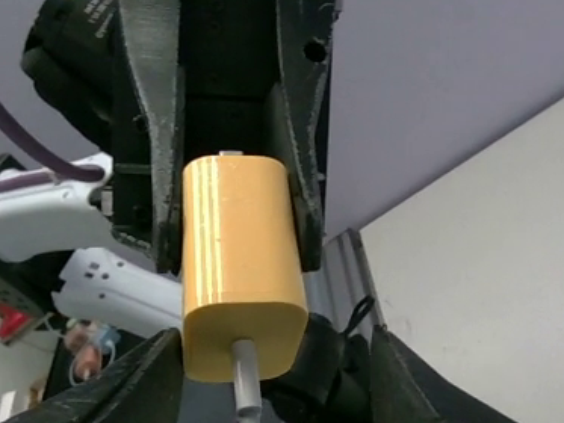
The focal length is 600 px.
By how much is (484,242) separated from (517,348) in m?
0.15

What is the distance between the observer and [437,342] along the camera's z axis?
0.60m

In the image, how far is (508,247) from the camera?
622mm

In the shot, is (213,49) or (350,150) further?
(350,150)

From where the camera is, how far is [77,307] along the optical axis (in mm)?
518

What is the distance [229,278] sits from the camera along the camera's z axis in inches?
5.06

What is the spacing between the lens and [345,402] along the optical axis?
0.54 meters

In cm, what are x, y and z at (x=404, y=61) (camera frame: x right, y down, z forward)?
(14.2, -17.3, 70.1)

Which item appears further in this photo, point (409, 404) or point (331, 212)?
point (331, 212)

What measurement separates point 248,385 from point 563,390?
43.6 cm

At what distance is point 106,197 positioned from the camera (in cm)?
35.3

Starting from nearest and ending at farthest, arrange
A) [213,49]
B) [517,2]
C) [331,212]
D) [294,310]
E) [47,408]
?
[47,408], [294,310], [213,49], [517,2], [331,212]

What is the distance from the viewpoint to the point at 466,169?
0.75 meters

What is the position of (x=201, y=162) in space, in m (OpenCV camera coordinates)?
(-0.019, -0.012, 0.147)

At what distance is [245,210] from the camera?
5.48 inches

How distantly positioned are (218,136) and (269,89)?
2.2 cm

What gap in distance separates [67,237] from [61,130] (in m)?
0.26

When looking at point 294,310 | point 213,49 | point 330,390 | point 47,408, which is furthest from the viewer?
point 330,390

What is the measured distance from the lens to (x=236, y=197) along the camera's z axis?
0.463 ft

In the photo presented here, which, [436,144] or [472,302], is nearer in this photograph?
[472,302]

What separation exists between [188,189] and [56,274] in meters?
0.41

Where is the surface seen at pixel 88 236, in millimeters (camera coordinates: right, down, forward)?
(-135, 18, 416)

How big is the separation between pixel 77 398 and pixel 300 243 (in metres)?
0.07
